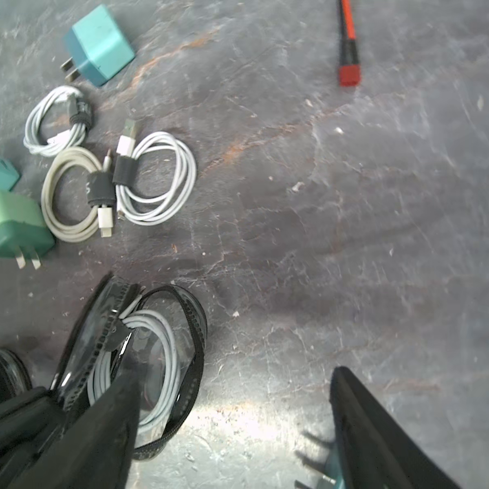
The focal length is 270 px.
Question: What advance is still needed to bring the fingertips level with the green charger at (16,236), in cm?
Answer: Approximately 12.1cm

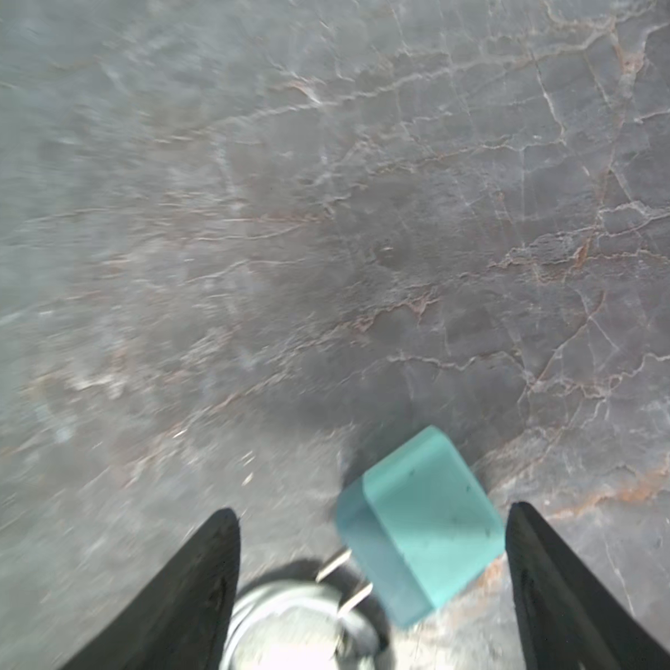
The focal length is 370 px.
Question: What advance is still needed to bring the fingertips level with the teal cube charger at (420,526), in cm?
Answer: Approximately 1.8cm

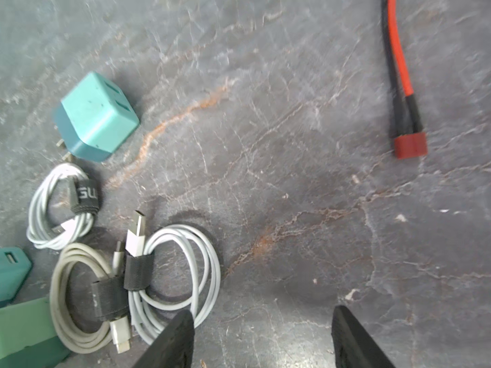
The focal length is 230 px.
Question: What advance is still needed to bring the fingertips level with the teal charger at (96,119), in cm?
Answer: Approximately 9.6cm

